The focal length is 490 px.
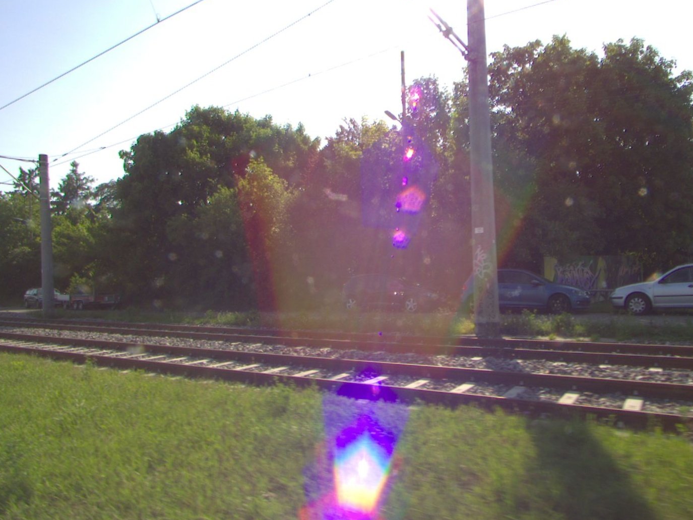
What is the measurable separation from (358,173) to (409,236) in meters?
3.63

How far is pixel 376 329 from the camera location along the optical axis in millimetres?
12212

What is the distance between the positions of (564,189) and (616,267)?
11.5 m

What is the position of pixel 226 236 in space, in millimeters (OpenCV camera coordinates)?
(-5627, -1043, 23950)

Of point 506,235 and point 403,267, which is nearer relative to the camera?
point 506,235

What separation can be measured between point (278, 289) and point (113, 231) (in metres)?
12.6

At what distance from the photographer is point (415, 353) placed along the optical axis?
348 inches

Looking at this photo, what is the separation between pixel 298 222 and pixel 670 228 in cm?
2203

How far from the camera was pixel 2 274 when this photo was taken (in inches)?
1935

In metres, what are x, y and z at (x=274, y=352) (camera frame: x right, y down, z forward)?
(-1.38, 1.71, 9.62)

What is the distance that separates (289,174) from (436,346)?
27.8 m

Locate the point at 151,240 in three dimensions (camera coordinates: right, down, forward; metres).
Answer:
(-12.81, -1.24, 33.80)

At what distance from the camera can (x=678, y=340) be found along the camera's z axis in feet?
28.0

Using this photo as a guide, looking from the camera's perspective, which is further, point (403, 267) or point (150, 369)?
point (403, 267)

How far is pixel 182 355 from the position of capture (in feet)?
32.9

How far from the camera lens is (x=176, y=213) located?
3010 cm

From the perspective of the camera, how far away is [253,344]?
10957 millimetres

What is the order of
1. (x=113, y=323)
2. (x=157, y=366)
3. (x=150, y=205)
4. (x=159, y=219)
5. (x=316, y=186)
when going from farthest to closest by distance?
(x=159, y=219) > (x=150, y=205) > (x=316, y=186) > (x=113, y=323) > (x=157, y=366)

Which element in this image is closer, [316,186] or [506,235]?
[506,235]

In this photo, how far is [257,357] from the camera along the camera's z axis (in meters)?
8.76

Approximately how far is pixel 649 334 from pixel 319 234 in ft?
49.9

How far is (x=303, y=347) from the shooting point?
10.2 meters

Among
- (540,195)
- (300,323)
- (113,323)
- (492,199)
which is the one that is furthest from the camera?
(540,195)
